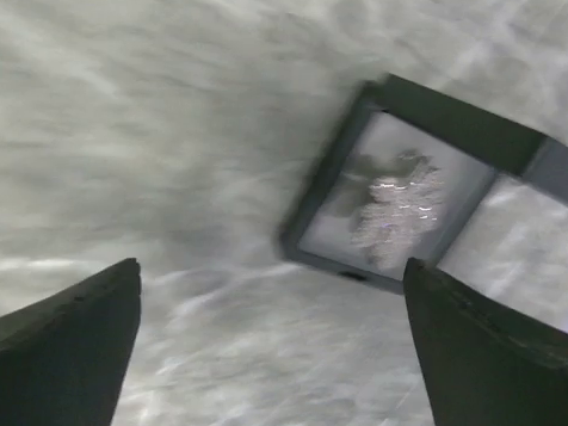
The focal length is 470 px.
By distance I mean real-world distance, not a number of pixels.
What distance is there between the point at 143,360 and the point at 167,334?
0.053 feet

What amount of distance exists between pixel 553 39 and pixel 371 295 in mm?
121

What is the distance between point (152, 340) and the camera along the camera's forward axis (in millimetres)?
186

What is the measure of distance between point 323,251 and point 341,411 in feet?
0.347

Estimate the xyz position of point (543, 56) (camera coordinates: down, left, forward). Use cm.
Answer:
(-5.7, -9.5, 16.9)

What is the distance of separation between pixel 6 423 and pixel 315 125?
0.118 meters

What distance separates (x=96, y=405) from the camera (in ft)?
0.385

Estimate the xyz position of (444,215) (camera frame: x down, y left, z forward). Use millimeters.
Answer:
(1, -65, 189)

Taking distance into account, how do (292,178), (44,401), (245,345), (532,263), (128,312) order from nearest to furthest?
1. (44,401)
2. (128,312)
3. (292,178)
4. (245,345)
5. (532,263)

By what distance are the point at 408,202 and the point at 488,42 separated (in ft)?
0.208

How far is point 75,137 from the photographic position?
0.141 meters

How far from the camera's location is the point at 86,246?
0.159m

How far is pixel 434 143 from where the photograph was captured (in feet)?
0.569

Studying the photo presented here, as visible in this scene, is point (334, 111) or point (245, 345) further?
point (245, 345)

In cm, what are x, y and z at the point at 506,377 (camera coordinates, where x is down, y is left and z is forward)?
(2.9, -3.9, 8.2)

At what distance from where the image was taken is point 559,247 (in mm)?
222

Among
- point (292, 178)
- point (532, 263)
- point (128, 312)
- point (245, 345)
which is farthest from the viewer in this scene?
point (532, 263)

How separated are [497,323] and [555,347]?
0.045 ft

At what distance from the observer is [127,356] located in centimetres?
13.9

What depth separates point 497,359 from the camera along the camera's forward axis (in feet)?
0.282

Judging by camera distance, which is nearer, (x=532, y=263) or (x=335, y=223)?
(x=335, y=223)

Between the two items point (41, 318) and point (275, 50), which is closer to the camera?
point (41, 318)

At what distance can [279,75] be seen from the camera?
0.148 metres
